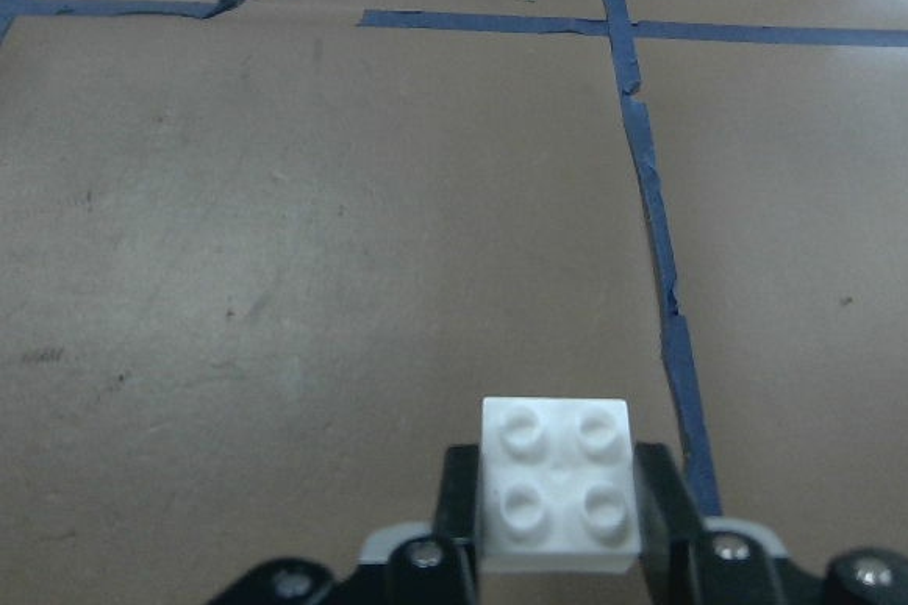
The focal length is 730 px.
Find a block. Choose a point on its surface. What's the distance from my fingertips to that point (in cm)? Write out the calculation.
Where the fingertips would meet: pixel (556, 491), depth ≈ 16.0 cm
Block: pixel (557, 486), depth ≈ 15.0 cm
Forward = object depth - fingertip depth = 15.0 - 16.0 = -1.0 cm
Right of the fingertips ≈ -0.1 cm
Down from the fingertips ≈ -0.5 cm
Total distance = sqrt(forward^2 + right^2 + down^2) = sqrt((-1.0)^2 + (-0.1)^2 + (-0.5)^2) = 1.1 cm
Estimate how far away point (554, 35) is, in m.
0.294
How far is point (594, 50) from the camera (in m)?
0.291
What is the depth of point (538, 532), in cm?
14.5
